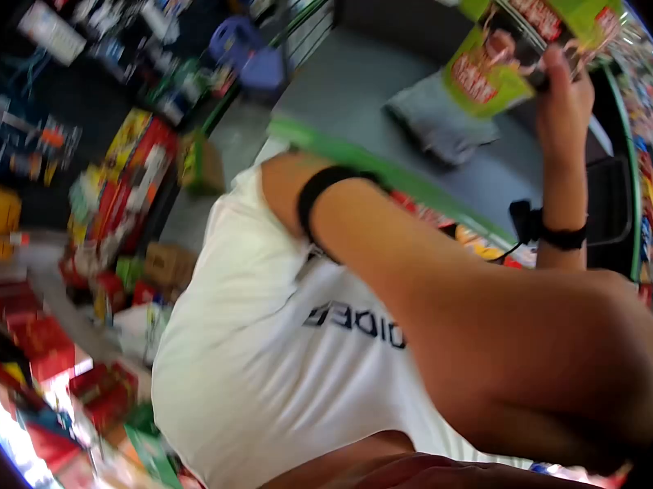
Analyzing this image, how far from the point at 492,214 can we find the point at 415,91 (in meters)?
0.258

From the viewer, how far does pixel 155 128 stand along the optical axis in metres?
1.009

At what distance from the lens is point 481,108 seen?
214 millimetres

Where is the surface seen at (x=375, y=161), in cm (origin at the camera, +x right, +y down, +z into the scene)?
(8.2, -13.7, 39.6)

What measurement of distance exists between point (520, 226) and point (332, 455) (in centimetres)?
35.3

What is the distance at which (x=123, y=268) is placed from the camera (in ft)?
3.697

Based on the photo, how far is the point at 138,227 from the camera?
1.169 metres

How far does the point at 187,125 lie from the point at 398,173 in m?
1.435

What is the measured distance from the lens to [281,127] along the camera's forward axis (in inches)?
15.04

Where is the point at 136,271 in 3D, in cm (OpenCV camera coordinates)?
(-114.8, 16.5, 119.4)

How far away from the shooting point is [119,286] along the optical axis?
41.93 inches

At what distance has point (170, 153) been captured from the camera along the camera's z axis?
3.990ft

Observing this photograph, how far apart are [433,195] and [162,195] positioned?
4.936 feet

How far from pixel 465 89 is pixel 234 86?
1651 mm

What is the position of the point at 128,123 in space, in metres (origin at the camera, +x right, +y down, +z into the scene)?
(-1.080, -0.656, 0.927)

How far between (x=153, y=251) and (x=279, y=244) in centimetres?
130.3

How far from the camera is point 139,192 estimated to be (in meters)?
1.080

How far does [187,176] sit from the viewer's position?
117.6 cm
